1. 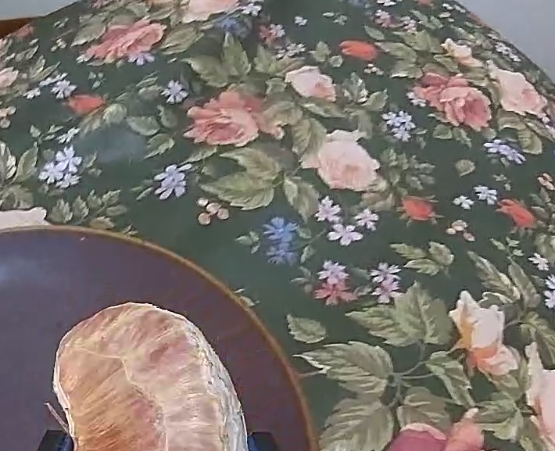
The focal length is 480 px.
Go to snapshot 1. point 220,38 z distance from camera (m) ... 0.314
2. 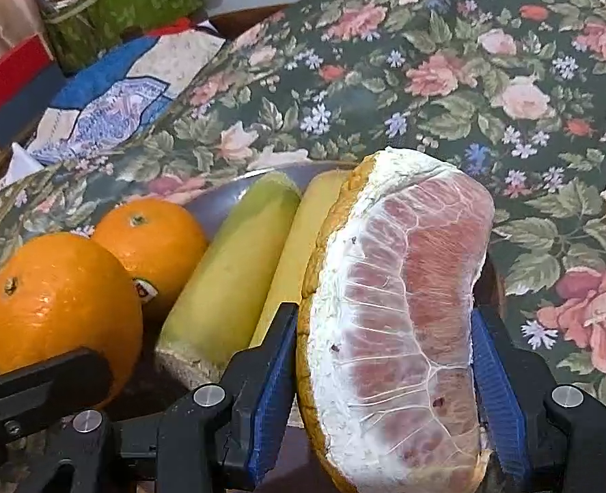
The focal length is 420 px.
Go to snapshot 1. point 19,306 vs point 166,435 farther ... point 19,306
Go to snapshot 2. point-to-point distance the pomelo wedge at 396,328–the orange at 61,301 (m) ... 0.103
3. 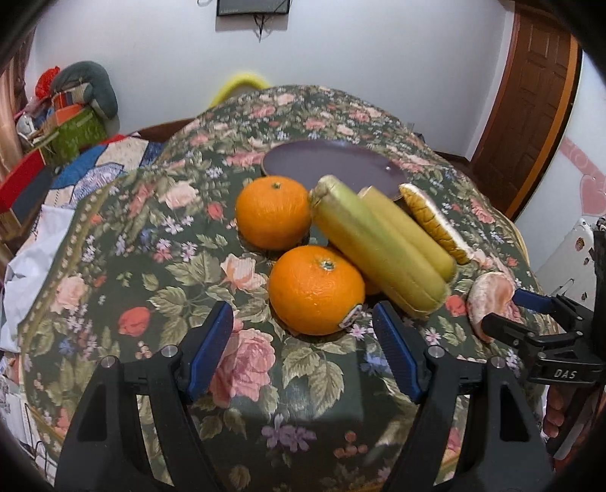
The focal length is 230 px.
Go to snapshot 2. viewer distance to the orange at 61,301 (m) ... 0.120
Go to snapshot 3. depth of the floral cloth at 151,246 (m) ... 0.166
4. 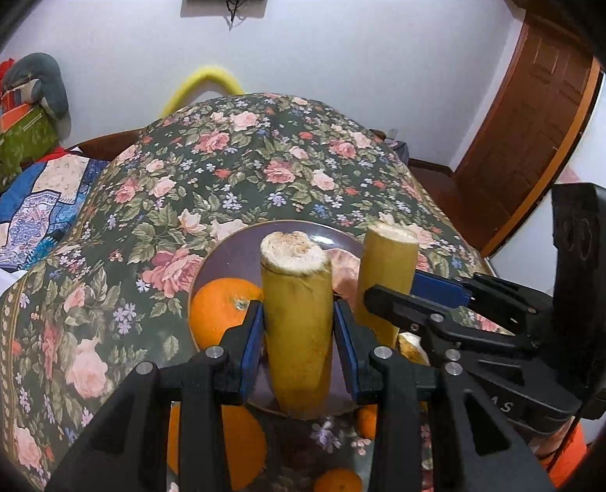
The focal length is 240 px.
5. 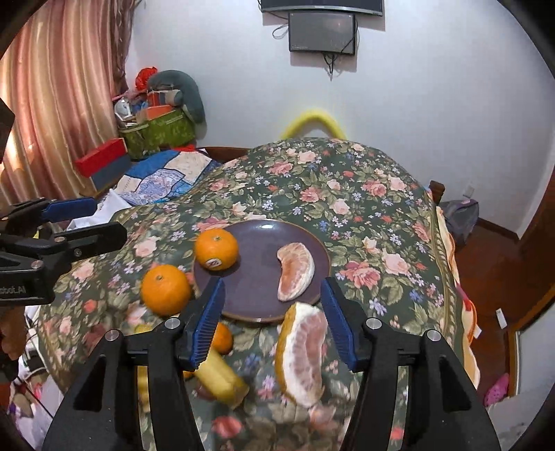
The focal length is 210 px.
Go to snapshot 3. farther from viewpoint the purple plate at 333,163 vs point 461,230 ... purple plate at 333,163
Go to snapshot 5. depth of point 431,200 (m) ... 0.471
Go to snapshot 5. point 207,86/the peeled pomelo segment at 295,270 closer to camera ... peeled pomelo segment at 295,270
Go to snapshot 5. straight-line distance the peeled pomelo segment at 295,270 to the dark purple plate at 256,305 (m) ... 0.067
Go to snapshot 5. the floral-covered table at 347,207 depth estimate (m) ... 0.430
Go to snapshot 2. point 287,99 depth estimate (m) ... 0.319
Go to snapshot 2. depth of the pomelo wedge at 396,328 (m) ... 0.104
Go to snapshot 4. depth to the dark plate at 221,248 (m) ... 0.218
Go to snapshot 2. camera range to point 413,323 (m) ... 0.105
